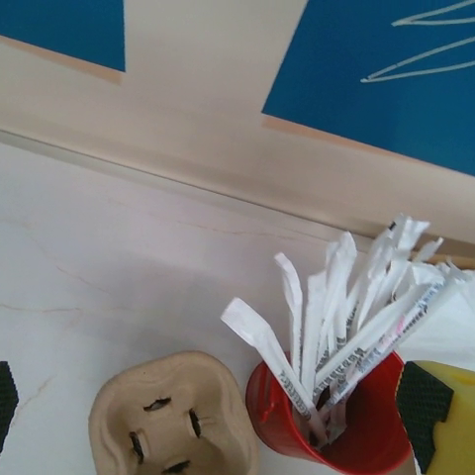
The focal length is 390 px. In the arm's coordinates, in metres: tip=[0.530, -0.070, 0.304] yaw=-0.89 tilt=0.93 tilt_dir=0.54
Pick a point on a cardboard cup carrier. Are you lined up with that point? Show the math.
Cardboard cup carrier: pixel (172, 421)
Going straight down, the gripper lands at: (151, 416)
Error right in the image ≈ 0.016 m
Error up in the image ≈ -0.003 m
Image right, in the arm's axes = (cos(yaw), sin(yaw)) = (cos(-0.89), sin(-0.89)) = (0.629, -0.777)
Image up, in the arm's axes = (-sin(yaw), cos(yaw)) = (0.777, 0.629)
Move = error right × image right + error up × image up = 0.016 × (0.629, -0.777) + (-0.003) × (0.777, 0.629) = (0.008, -0.014) m
Target = tip + move = (0.530, -0.070) + (0.008, -0.014) = (0.538, -0.084) m
Length of the move = √(0.008² + (-0.014)²) = 0.016 m
Lined up (within 0.02 m)? 0.016 < 0.02, so yes
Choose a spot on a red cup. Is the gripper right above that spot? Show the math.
Red cup: pixel (365, 427)
Going straight down, the gripper lands at: (151, 416)
Error right in the image ≈ 0.170 m
Error up in the image ≈ -0.008 m
Image right, in the arm's axes = (cos(yaw), sin(yaw)) = (cos(-0.89), sin(-0.89)) = (0.629, -0.777)
Image up, in the arm's axes = (-sin(yaw), cos(yaw)) = (0.777, 0.629)
Move = error right × image right + error up × image up = 0.170 × (0.629, -0.777) + (-0.008) × (0.777, 0.629) = (0.101, -0.137) m
Target = tip + move = (0.530, -0.070) + (0.101, -0.137) = (0.631, -0.207) m
Length of the move = √(0.101² + (-0.137)²) = 0.170 m
Lined up (within 0.02 m)? 0.170 ≥ 0.02, so no
